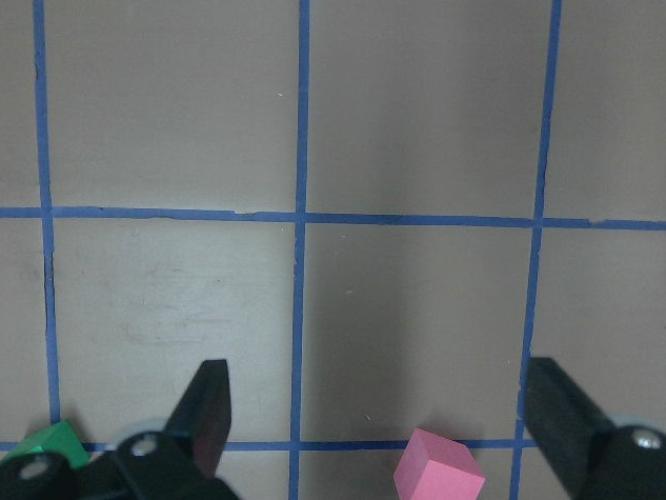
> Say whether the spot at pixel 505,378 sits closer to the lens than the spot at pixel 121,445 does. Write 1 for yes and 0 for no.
0
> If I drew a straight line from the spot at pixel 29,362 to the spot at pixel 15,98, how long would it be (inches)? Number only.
9.9
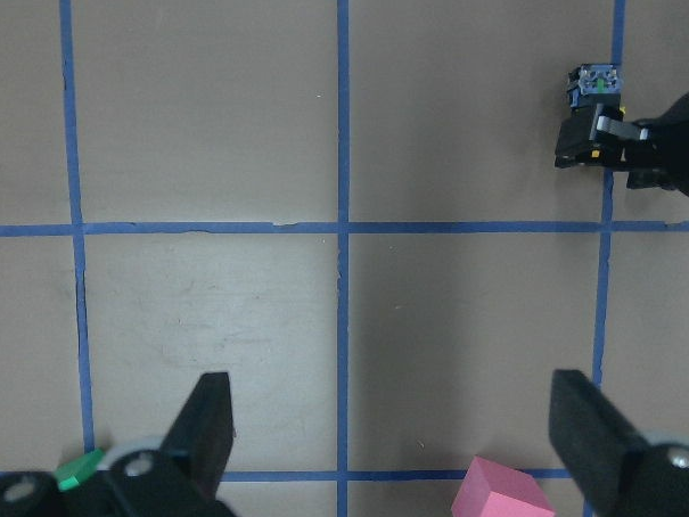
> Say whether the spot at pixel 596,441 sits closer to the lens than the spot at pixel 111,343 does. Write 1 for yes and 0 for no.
1
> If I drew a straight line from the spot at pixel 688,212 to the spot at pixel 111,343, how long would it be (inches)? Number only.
21.3
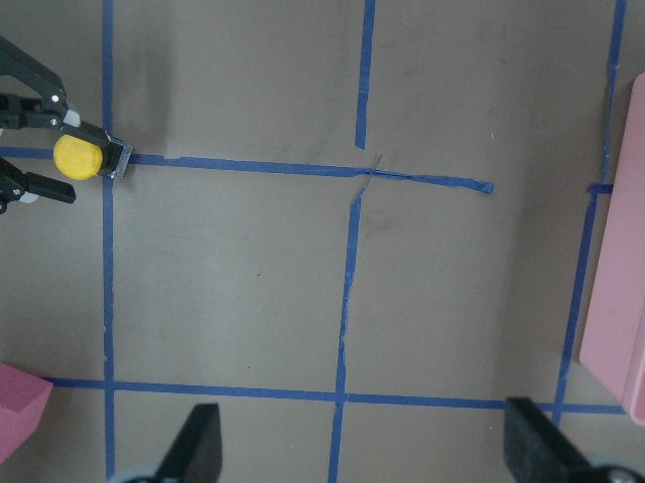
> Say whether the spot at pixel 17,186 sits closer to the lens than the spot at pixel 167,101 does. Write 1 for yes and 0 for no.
1
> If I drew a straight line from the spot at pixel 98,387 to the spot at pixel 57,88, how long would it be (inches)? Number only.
12.3
